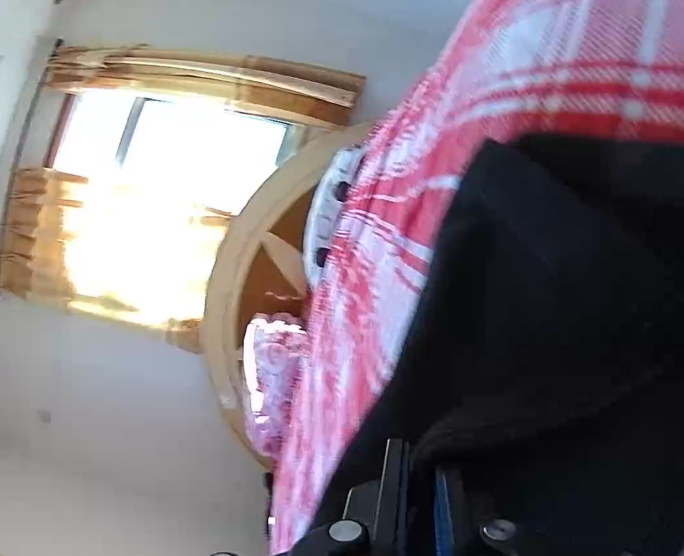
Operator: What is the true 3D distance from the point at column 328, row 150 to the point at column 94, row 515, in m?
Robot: About 2.45 m
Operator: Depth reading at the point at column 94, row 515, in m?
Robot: About 1.81 m
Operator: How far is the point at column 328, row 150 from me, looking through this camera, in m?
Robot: About 1.86 m
